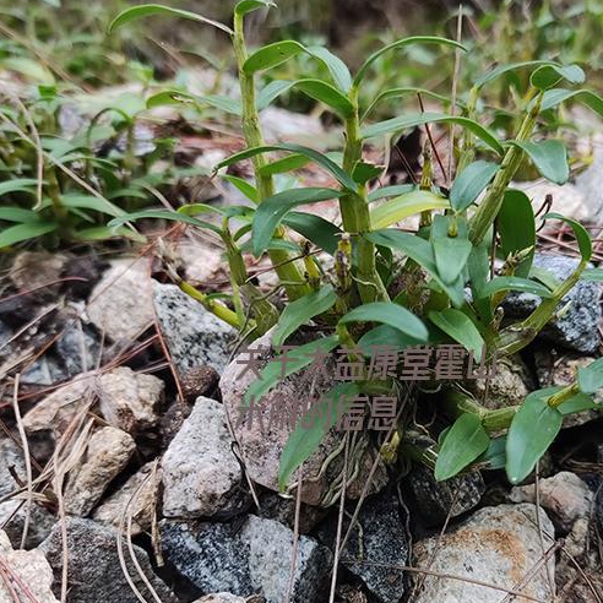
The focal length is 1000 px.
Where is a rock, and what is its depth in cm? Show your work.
Pixel: (249, 561)
Edges: (161, 537), (320, 581)
Size in the image = sqrt((320 - 161)**2 + (581 - 537)**2) = 165 px
Actual size ~ 3.6 cm
Depth = focal length * actual size / size in the image = 1000 * 3.6 / 165 = 21.8 cm
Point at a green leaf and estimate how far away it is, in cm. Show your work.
Pixel: (299, 152)
Edges: (227, 156), (353, 179)
Size in the image = sqrt((353 - 227)**2 + (179 - 156)**2) = 128 px
Actual size ~ 2.4 cm
Depth = focal length * actual size / size in the image = 1000 * 2.4 / 128 = 18.8 cm
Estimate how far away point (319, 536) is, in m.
0.222
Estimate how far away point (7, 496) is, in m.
0.225
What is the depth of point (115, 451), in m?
0.227
